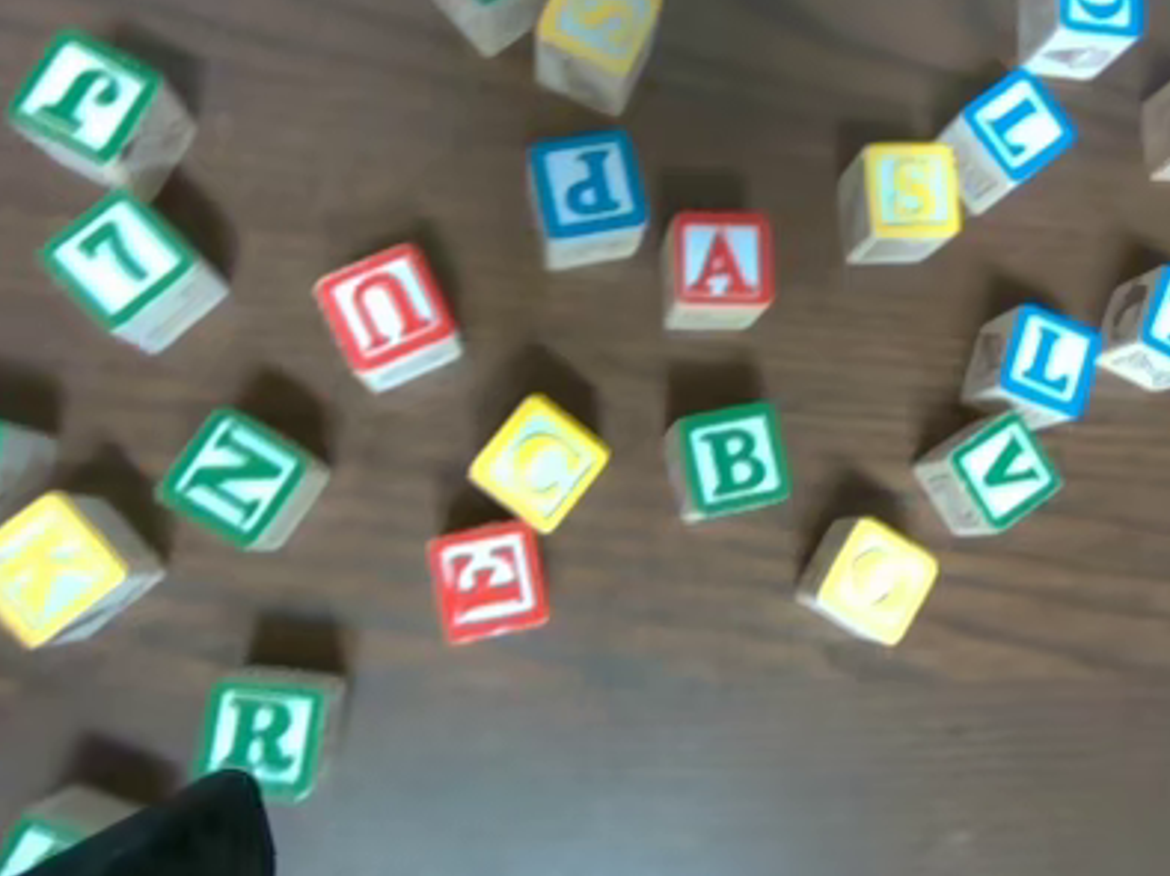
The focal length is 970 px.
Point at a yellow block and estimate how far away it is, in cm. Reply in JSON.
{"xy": [538, 461], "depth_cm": 27.8}
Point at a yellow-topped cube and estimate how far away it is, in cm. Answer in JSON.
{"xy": [871, 577], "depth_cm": 29.5}
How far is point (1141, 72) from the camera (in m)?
0.360
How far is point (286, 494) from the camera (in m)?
0.264
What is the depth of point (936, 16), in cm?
34.5
